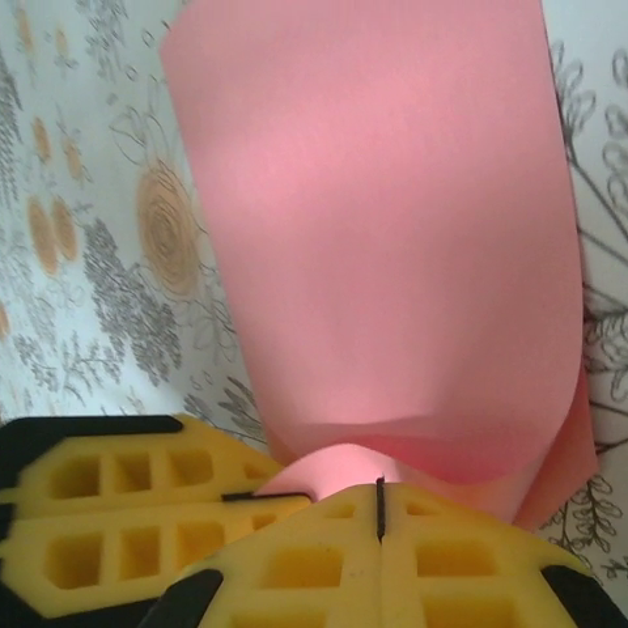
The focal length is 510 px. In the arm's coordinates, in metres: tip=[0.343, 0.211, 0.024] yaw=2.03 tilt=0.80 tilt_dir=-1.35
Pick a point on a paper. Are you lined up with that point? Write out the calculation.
Paper: pixel (380, 170)
Spot straight below the gripper: (424, 479)
Offset right in the picture ~ -0.010 m
Offset up in the picture ~ 0.059 m
Picture right, in the arm's axes = (cos(yaw), sin(yaw)) = (cos(2.03), sin(2.03)) = (-0.443, 0.896)
Picture up, in the arm's axes = (-sin(yaw), cos(yaw)) = (-0.896, -0.443)
Move = offset right * picture right + offset up * picture up = -0.010 * (-0.443, 0.896) + 0.059 * (-0.896, -0.443) = (-0.048, -0.035) m
Goal = tip + move = (0.343, 0.211) + (-0.048, -0.035) = (0.295, 0.176) m
Length of the move = sqrt((-0.048)**2 + (-0.035)**2) = 0.059 m
Lined up (within 0.02 m)? 0.059 >= 0.02, so no
